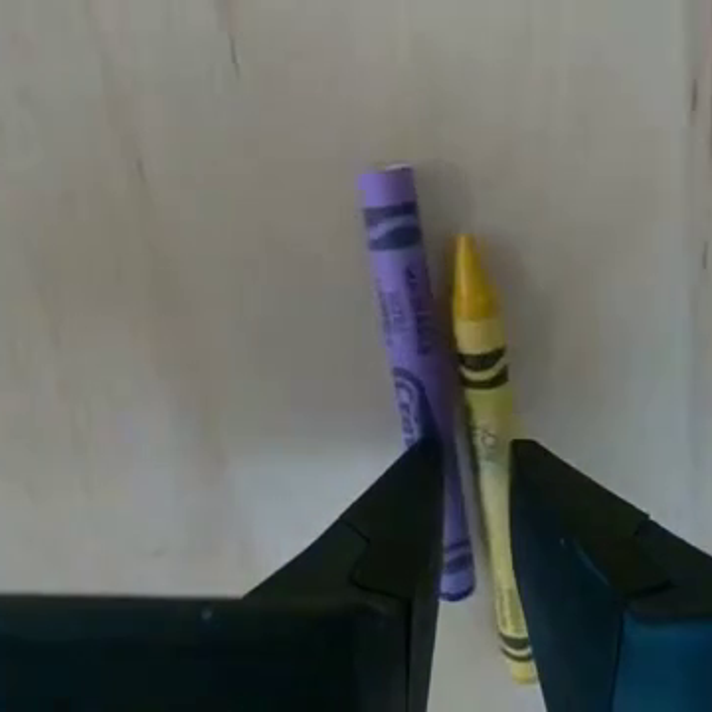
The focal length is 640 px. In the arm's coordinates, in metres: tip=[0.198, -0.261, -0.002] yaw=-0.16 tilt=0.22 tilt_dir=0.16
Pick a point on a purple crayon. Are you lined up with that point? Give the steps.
Purple crayon: pixel (420, 353)
Where the gripper would land: (472, 461)
Gap right in the image ≈ -0.009 m
Gap up in the image ≈ 0.021 m
Image right, in the arm's axes = (cos(yaw), sin(yaw)) = (cos(-0.16), sin(-0.16)) = (0.987, -0.159)
Image up, in the arm's axes = (-sin(yaw), cos(yaw)) = (0.159, 0.987)
Move = gap right × image right + gap up × image up = -0.009 × (0.987, -0.159) + 0.021 × (0.159, 0.987) = (-0.006, 0.022) m
New position = tip + move = (0.198, -0.261) + (-0.006, 0.022) = (0.192, -0.239) m
Distance to move = √((-0.006)² + 0.022²) = 0.023 m
Lined up (within 0.02 m)? 0.023 ≥ 0.02, so no
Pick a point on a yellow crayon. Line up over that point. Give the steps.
Yellow crayon: pixel (477, 319)
Where the gripper would land: (472, 461)
Gap right in the image ≈ 0.000 m
Gap up in the image ≈ 0.026 m
Image right, in the arm's axes = (cos(yaw), sin(yaw)) = (cos(-0.16), sin(-0.16)) = (0.987, -0.159)
Image up, in the arm's axes = (-sin(yaw), cos(yaw)) = (0.159, 0.987)
Move = gap right × image right + gap up × image up = 0.000 × (0.987, -0.159) + 0.026 × (0.159, 0.987) = (0.004, 0.026) m
New position = tip + move = (0.198, -0.261) + (0.004, 0.026) = (0.202, -0.235) m
Distance to move = √(0.004² + 0.026²) = 0.026 m
Lined up before moving (within 0.02 m)? 0.026 ≥ 0.02, so no
